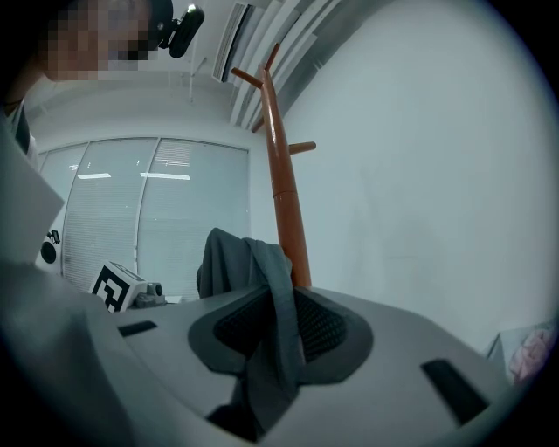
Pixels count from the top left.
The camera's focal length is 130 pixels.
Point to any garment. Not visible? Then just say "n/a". [279, 306]
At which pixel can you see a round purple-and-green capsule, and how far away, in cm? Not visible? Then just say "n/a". n/a
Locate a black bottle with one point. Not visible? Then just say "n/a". n/a
